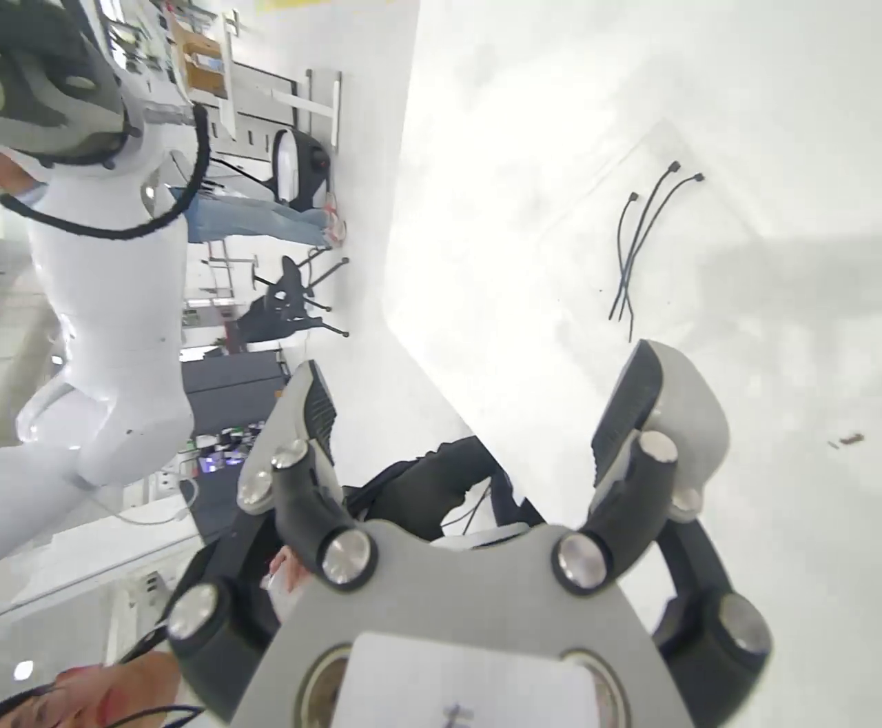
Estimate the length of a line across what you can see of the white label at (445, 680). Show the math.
True size ≈ 3.8 cm
Endpoints: (344, 680), (592, 680)
Size in the image = 592 - 344 = 248 px
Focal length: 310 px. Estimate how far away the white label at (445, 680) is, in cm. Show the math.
Depth = focal length · true size / size in the image = 310 · 3.8 / 248 = 4.8 cm
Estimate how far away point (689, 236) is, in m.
0.175
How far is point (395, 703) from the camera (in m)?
0.044
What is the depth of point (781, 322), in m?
0.151
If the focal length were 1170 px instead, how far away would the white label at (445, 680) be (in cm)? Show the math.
Depth = focal length · true size / size in the image = 1170 · 3.8 / 248 = 17.9 cm
